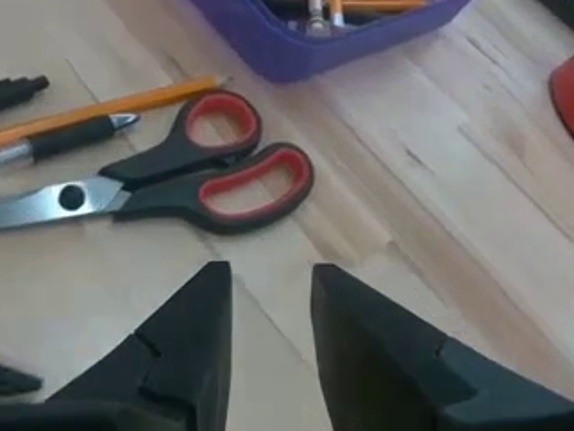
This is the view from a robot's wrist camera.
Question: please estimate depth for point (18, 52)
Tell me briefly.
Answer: The camera is 25.9 cm from point (18, 52).

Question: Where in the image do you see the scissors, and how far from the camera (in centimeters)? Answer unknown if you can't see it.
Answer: (127, 190), 24.0 cm

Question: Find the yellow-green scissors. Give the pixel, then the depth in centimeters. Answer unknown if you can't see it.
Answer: unknown

